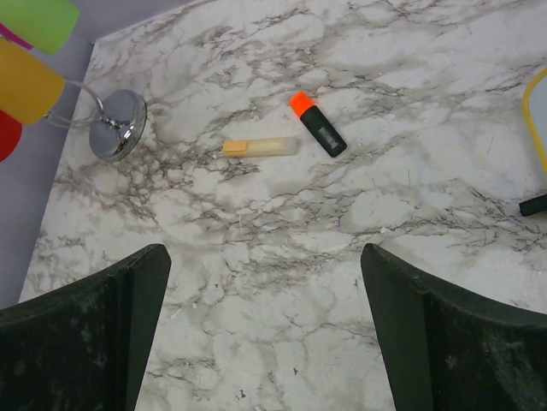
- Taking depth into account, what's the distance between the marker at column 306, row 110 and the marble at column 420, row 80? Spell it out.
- Fourteen centimetres.
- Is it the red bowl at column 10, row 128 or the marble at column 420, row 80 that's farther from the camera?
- The red bowl.
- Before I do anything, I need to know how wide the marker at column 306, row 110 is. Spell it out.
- Three centimetres.
